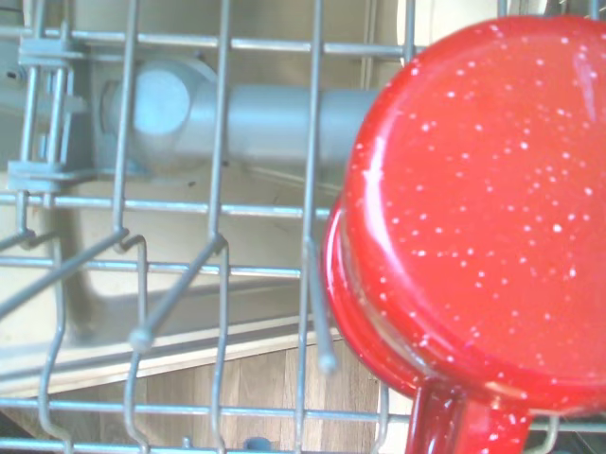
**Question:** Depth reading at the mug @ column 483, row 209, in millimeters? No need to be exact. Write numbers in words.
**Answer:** one hundred four millimetres

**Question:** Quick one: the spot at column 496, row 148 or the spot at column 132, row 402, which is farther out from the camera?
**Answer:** the spot at column 132, row 402

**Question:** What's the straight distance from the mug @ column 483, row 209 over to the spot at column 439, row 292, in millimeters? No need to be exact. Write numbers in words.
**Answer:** seventeen millimetres

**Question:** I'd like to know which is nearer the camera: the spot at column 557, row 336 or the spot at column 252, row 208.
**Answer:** the spot at column 557, row 336

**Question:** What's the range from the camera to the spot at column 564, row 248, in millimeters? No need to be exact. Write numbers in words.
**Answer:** one hundred three millimetres

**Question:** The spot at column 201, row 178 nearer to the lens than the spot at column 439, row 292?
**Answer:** no

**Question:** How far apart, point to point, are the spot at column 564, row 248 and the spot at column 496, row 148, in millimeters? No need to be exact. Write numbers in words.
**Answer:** twenty-two millimetres

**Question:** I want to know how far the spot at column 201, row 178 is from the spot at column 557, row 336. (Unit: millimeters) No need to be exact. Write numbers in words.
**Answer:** one hundred forty-seven millimetres

